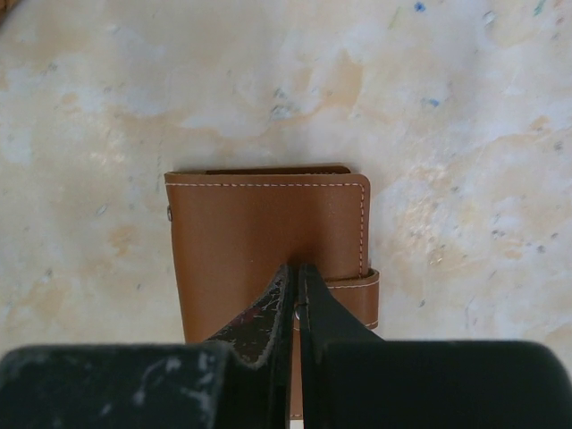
depth reading for the surface at (96, 106):
156 mm
depth reading for the surface at (106, 280):
175 mm
depth reading for the surface at (400, 226):
158 mm
depth reading for the surface at (567, 178):
147 mm
depth reading for the surface at (391, 127):
149 mm
